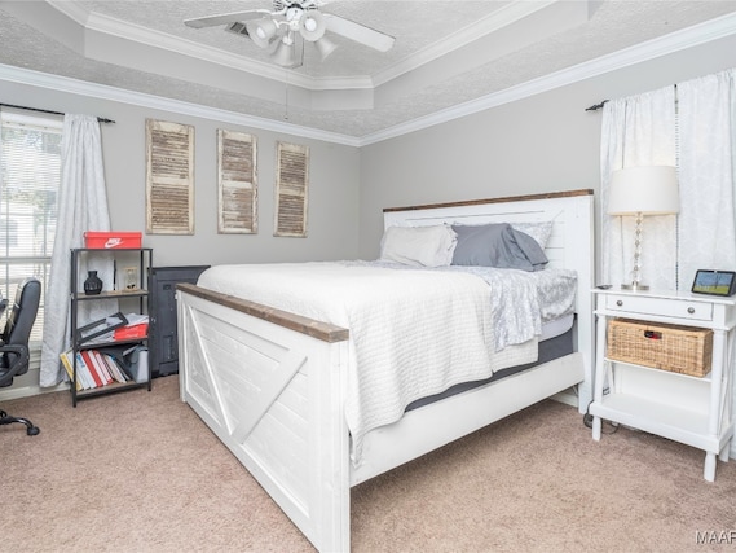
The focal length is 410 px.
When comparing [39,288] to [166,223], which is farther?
[166,223]

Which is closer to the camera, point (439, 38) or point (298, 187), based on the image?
point (439, 38)

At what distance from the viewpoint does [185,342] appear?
2820 mm

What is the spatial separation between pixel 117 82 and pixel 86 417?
8.23ft

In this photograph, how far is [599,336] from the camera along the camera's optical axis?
2471 millimetres

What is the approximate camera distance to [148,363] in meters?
3.23

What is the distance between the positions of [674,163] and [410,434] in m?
2.27

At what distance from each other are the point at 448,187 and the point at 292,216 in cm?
167

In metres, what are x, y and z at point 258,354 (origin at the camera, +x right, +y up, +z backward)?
(-0.50, -0.35, -1.87)

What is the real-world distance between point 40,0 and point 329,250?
311 cm

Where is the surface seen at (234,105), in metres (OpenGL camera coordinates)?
(-1.21, 1.55, -3.73)

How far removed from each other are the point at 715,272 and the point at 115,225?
164 inches

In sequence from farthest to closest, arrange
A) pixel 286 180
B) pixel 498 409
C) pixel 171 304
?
pixel 286 180, pixel 171 304, pixel 498 409

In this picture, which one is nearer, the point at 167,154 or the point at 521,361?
the point at 521,361

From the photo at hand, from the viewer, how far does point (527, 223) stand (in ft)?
10.2

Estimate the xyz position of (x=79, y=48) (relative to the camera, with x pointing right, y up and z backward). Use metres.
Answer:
(-1.93, 1.52, -2.74)

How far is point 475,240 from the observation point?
3.01 metres

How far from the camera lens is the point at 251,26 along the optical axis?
2.07 m

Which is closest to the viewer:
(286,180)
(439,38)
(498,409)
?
(498,409)

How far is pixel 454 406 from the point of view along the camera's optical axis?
1.90m

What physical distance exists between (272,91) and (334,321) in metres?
2.88

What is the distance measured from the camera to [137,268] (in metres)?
3.53

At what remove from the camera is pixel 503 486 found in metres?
1.96
